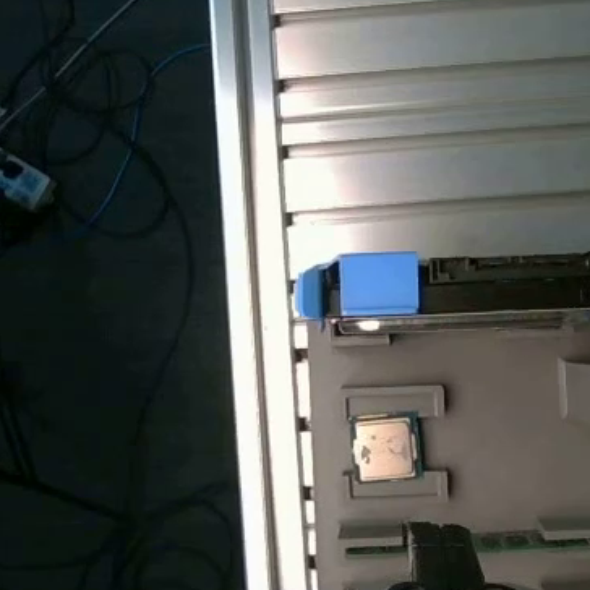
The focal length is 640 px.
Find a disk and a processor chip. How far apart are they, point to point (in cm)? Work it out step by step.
Disk: at (475, 284), depth ≈ 21.7 cm
Processor chip: at (386, 446), depth ≈ 35.1 cm
Difference across the image ≈ 8.8 cm
Depth difference = 35.1 - 21.7 = 13.4 cm
Straight-line distance = √(difference across the image² + depth difference²) = √(8.8² + 13.4²) = 16.0 cm
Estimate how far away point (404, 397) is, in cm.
35.6
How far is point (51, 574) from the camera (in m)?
1.219
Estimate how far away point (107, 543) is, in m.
1.215
